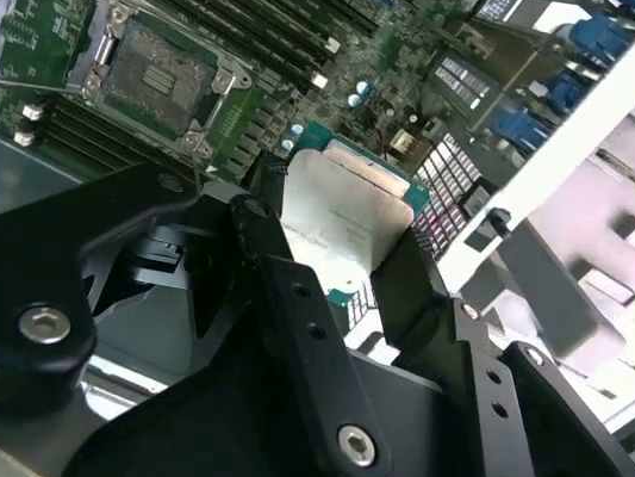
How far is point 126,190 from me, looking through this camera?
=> 10 centimetres, roughly.
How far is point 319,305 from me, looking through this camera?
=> 9 centimetres, roughly.
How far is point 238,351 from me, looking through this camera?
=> 8 centimetres, roughly.
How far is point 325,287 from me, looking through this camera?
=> 16 centimetres, roughly.
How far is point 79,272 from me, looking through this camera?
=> 7 centimetres, roughly.
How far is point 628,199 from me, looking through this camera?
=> 36 centimetres, roughly.
